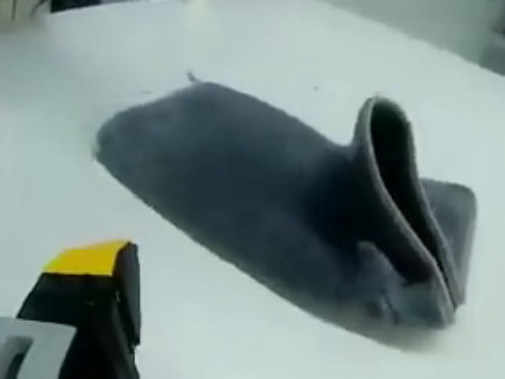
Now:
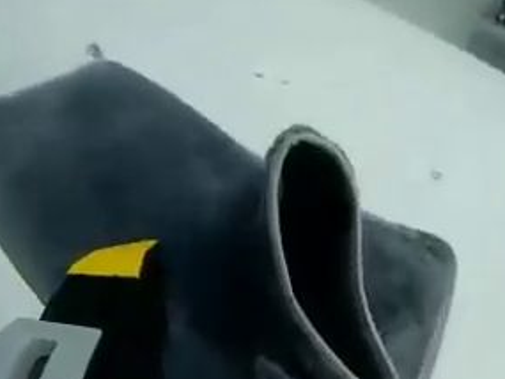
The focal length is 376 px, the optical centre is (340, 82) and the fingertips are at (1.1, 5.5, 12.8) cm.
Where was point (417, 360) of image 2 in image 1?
[457, 254]
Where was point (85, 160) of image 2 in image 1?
[217, 144]
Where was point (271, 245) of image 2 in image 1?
[368, 162]
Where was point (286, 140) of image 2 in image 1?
[372, 100]
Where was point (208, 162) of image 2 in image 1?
[303, 141]
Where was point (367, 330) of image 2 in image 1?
[431, 224]
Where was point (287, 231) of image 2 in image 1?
[377, 154]
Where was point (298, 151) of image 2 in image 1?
[381, 108]
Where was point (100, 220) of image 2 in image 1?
[237, 179]
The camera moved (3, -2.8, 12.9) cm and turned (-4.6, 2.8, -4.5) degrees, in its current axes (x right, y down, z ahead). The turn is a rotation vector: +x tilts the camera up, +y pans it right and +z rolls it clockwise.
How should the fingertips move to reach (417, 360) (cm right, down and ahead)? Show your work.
In image 1: (457, 254)
Lens distortion: too large to triangulate
Depth by eye ≈ 16.3 cm
Right of the camera ≈ 4.3 cm
Down from the camera ≈ 15.5 cm
From the fingertips = (right, down, depth) - fingertips = (4.3, 15.5, 16.3) - (1.1, 5.5, 12.8) = (3.2, 10.0, 3.5) cm
Is that point where the fingertips would close? no
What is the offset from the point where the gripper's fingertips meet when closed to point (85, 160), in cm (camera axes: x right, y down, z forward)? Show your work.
In image 1: (217, 144)
Lens distortion: too large to triangulate
Depth by eye ≈ 19.4 cm
Right of the camera ≈ -16.1 cm
Down from the camera ≈ 5.0 cm
From the fingertips = (right, down, depth) - fingertips = (-16.1, 5.0, 19.4) - (1.1, 5.5, 12.8) = (-17.2, -0.5, 6.6) cm
Is that point where the fingertips would close? no
